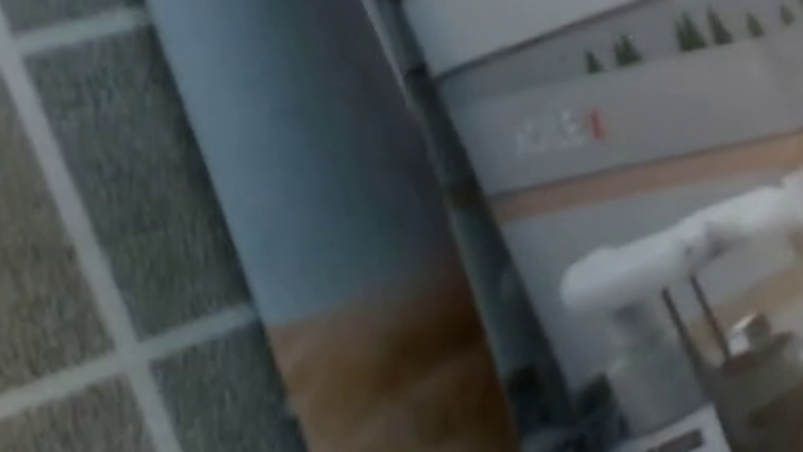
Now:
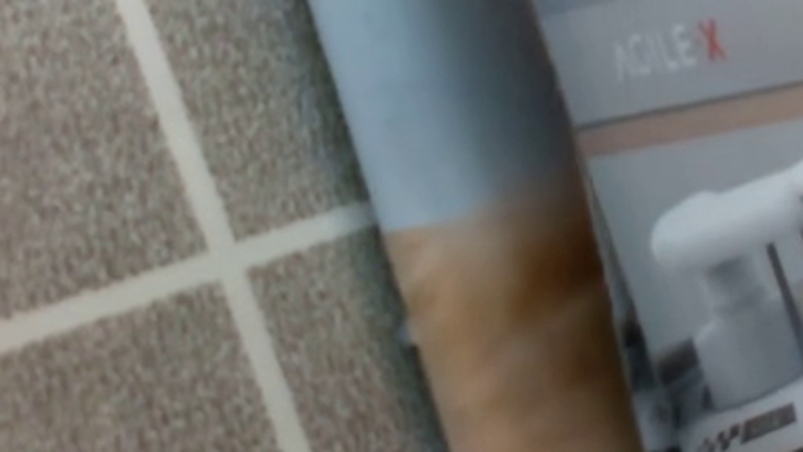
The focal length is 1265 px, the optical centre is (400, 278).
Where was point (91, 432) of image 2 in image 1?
out of view
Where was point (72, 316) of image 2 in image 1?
[0, 410]
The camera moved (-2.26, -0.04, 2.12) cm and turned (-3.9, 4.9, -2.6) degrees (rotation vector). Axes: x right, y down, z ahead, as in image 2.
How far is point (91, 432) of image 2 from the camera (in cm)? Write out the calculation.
Match in image 1: out of view, so can't triangulate
Depth ~ 9.1 cm
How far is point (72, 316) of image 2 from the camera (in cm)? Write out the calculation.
Match in image 1: (0, 410)
Lens distortion: small
Without the rotation = (0, 410) rotated by (3.9, -4.9, 2.6) degrees = (-124, 305)
Shift in x = -124 - 72 = -196 px
Pixels from centre = -124 - 400 = -524 px
Depth = (focal length * move right - pixels from centre * move ahead) / shift = (1265 * (-2.26) - (-524) * 2.12) / (-196) = (-2858.9 - (-1110.88)) / (-196) = -1748.02 / (-196) = 8.9 cm
